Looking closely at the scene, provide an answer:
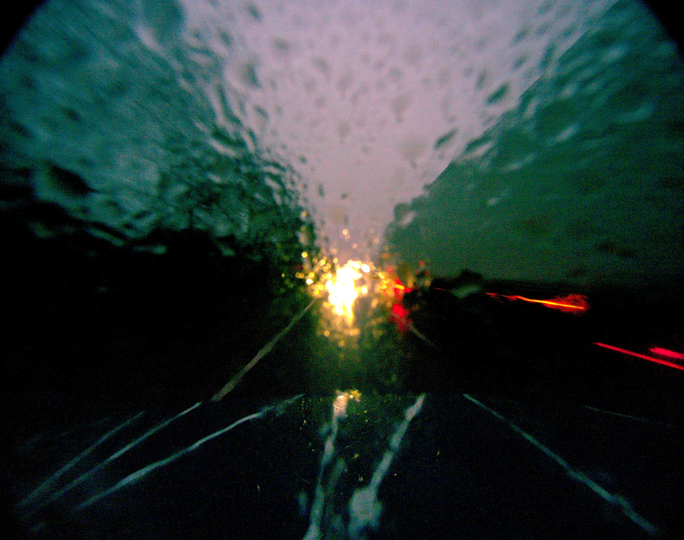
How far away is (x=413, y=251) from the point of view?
861 cm

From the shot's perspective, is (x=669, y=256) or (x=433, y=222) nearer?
(x=669, y=256)

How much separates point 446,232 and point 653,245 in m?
3.87

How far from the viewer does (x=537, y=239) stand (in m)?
3.06

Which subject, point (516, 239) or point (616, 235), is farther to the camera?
point (516, 239)

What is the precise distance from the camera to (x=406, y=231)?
9.59 meters

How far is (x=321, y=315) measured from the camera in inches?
359

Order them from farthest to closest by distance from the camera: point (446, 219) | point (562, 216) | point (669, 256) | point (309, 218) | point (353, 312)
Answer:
point (309, 218)
point (353, 312)
point (446, 219)
point (562, 216)
point (669, 256)

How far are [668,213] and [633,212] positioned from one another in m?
0.21

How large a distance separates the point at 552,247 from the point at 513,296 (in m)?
0.86

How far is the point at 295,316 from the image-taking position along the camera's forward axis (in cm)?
955

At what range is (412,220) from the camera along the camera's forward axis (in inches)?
345

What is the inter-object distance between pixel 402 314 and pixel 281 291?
584 inches

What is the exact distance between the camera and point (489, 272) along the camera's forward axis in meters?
3.96

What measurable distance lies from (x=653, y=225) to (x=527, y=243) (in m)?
1.34

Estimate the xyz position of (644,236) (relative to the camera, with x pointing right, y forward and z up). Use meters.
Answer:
(2.44, 1.95, 0.29)

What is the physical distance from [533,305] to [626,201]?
1.42 meters

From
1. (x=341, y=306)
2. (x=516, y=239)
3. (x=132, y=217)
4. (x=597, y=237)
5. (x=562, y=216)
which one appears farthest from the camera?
(x=132, y=217)

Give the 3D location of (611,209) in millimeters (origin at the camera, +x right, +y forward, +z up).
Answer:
(2465, 2212, 584)

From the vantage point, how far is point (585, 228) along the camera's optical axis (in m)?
2.45

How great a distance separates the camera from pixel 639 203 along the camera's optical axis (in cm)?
201

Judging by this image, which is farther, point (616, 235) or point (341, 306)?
point (341, 306)

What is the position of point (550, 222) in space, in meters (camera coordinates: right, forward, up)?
(2.47, 2.87, 0.60)
